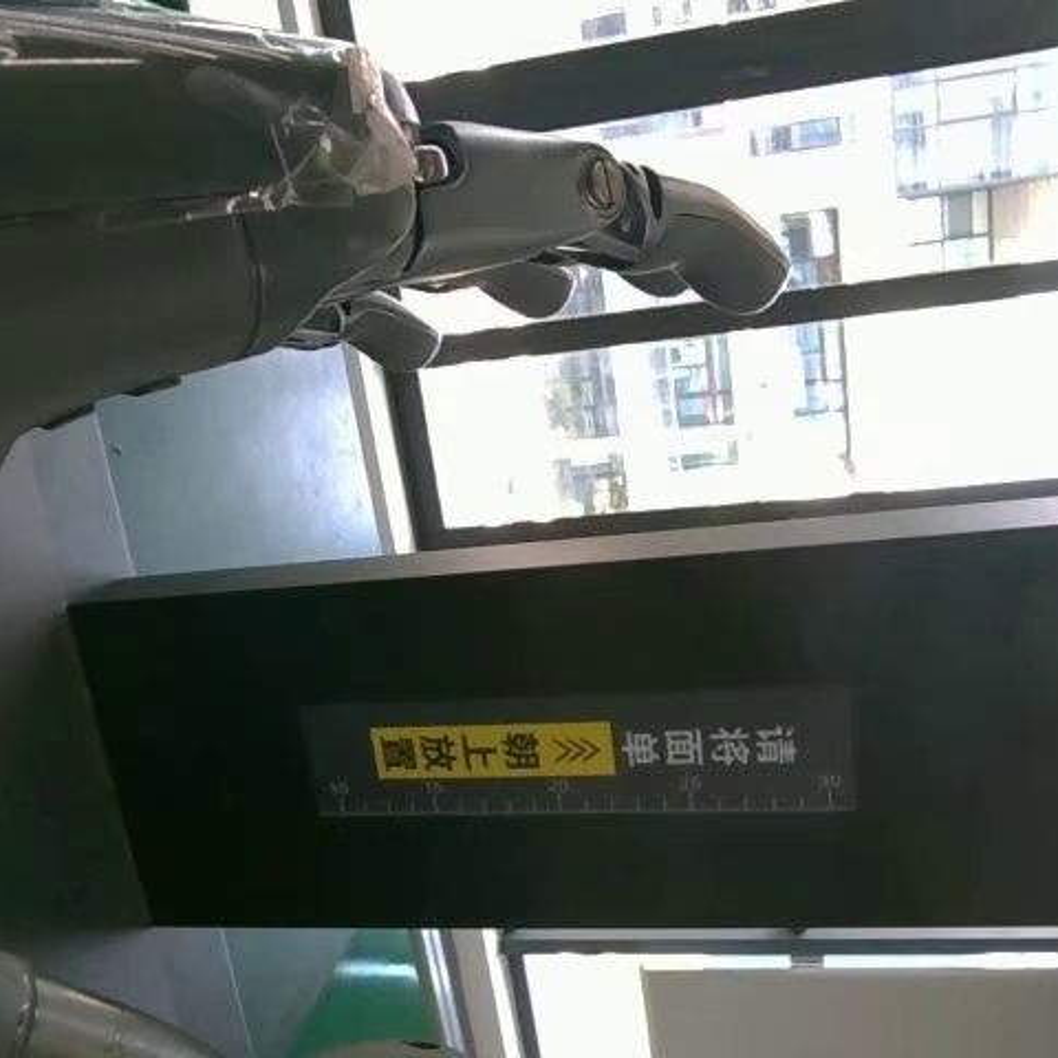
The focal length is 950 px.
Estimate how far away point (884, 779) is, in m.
0.33
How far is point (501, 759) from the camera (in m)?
0.36
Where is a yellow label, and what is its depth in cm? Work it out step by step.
Position in the image: (470, 750)
Edges: (374, 755), (614, 748)
Size in pixels = sqrt((614 - 374)**2 + (755 - 748)**2) = 240 px
True size ~ 9.3 cm
Depth = focal length * true size / size in pixels = 950 * 9.3 / 240 = 36.8 cm
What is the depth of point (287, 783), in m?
0.38
